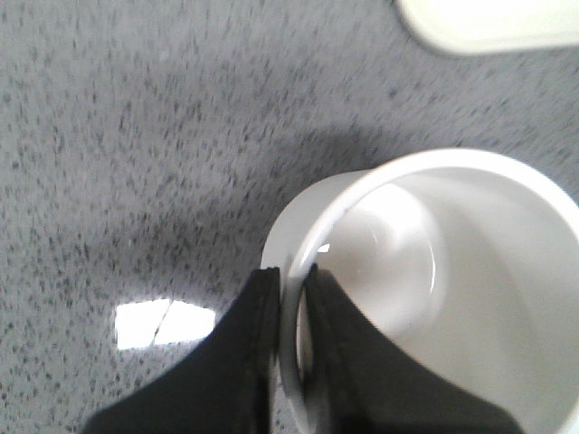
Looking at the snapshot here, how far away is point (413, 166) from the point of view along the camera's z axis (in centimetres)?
11.4

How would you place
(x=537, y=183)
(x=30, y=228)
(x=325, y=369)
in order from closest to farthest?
(x=325, y=369) → (x=537, y=183) → (x=30, y=228)

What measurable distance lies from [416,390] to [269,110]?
0.162 metres

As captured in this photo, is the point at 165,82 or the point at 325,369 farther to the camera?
the point at 165,82

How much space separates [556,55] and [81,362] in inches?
10.56

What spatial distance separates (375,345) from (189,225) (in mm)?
139

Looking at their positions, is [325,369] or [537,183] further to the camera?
[537,183]

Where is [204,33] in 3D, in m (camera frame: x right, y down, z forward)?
(-0.040, -0.076, 0.207)

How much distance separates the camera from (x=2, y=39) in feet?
0.652

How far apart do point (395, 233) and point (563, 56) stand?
12.8cm

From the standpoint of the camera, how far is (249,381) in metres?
0.067

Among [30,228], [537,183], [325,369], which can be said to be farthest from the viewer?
[30,228]

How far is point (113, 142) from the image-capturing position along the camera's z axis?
0.663 feet

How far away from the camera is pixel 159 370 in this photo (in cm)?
20.1

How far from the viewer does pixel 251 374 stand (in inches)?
2.72

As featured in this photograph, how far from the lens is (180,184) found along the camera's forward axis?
20.4 centimetres

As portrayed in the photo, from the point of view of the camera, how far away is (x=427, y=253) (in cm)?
19.2

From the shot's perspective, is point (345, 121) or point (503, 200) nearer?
point (503, 200)

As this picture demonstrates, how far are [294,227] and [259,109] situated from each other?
0.199 ft

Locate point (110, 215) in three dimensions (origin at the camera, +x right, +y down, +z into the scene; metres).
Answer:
(-0.081, 0.008, 0.201)

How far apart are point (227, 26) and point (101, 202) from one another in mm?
100

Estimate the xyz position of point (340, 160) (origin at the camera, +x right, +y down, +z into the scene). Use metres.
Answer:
(0.024, -0.017, 0.212)

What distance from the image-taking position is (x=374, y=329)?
0.086 meters
